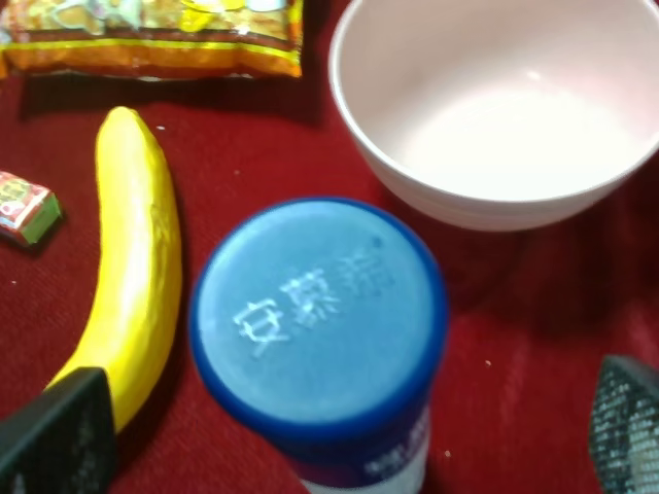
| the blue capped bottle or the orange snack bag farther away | the orange snack bag |
